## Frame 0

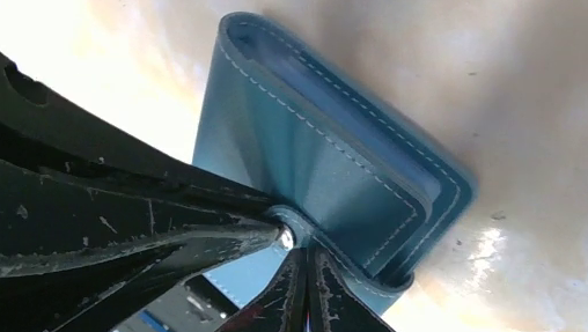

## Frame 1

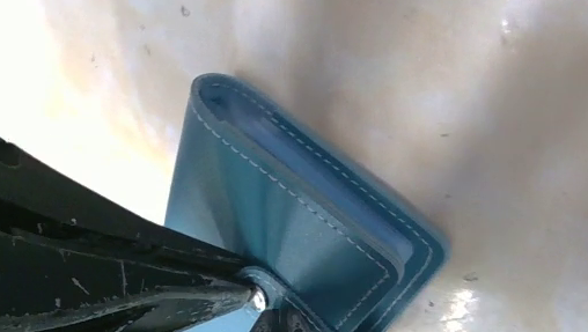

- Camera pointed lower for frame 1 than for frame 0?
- No
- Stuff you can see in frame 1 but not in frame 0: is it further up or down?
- Up
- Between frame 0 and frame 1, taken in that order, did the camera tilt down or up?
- Up
